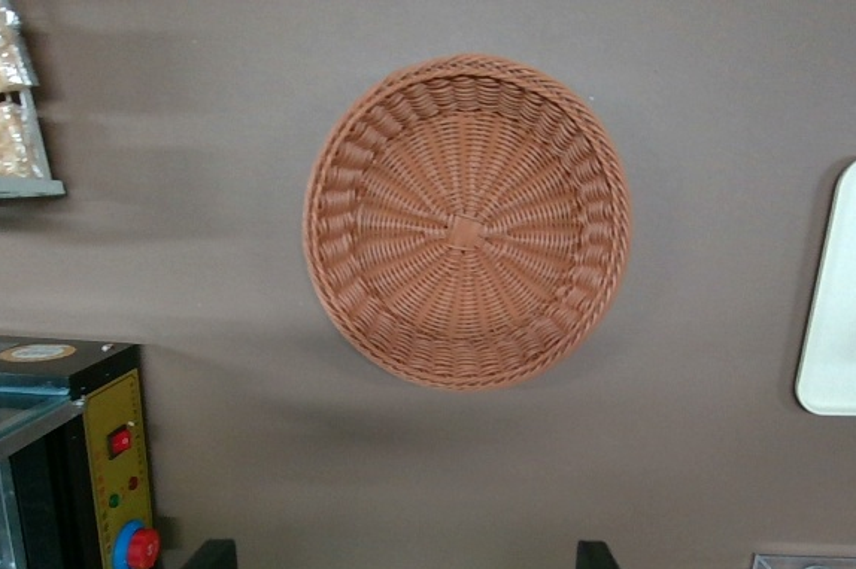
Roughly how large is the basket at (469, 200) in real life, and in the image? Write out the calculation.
Real span ≈ 29.2 cm
Edge pixels: (466, 55), (466, 389)
Span in the image = 389 − 55 = 334 px
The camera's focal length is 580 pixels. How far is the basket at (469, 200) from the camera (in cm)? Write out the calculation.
Depth = focal length × real span / span in the image = 580 × 29.2 / 334 = 50.7 cm
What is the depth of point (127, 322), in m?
0.595
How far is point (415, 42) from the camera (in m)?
0.524
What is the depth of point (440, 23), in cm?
52.1
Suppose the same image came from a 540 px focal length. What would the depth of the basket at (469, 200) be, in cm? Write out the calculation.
Depth = focal length × real span / span in the image = 540 × 29.2 / 334 = 47.2 cm
